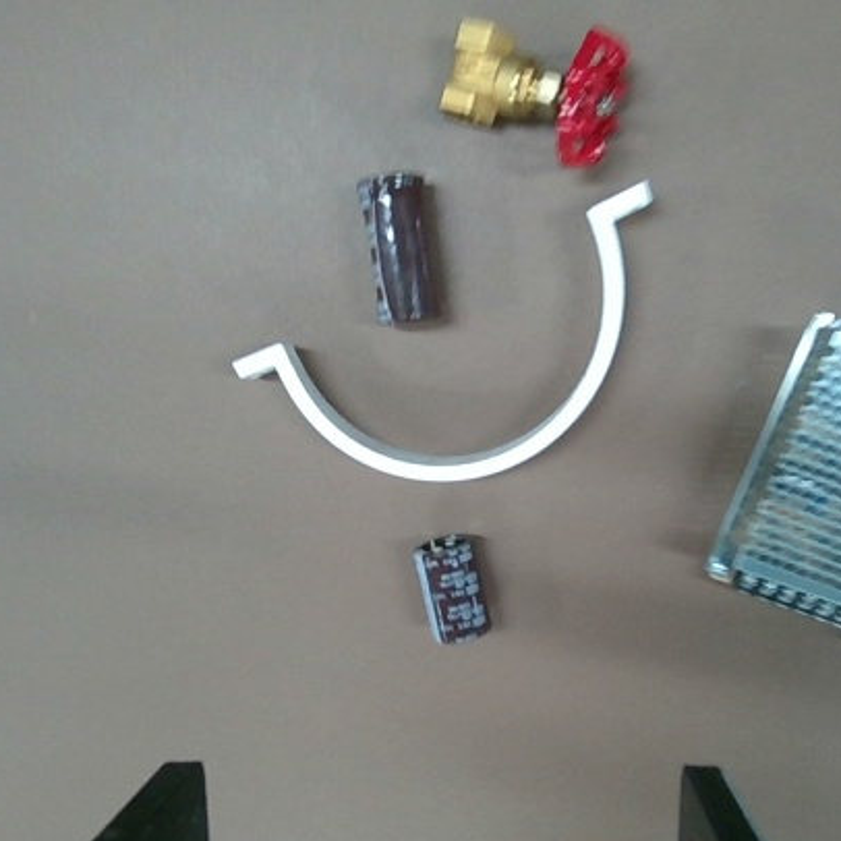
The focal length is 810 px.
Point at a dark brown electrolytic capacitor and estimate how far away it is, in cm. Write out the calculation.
Location: (392, 197)
Endpoints: (389, 175), (410, 321)
Apparent size = sqrt((410 - 389)^2 + (321 - 175)^2) = 148 px
Actual size ≈ 6.0 cm
Distance from the camera = focal length * actual size / apparent size = 810 * 6.0 / 148 = 32.8 cm
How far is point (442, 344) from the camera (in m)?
0.38
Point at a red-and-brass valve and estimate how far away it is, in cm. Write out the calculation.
Location: (494, 83)
Endpoints: (454, 65), (617, 105)
Apparent size = sqrt((617 - 454)^2 + (105 - 65)^2) = 168 px
Actual size ≈ 7.0 cm
Distance from the camera = focal length * actual size / apparent size = 810 * 7.0 / 168 = 33.8 cm
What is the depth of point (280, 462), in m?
0.40
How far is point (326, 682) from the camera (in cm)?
42.7
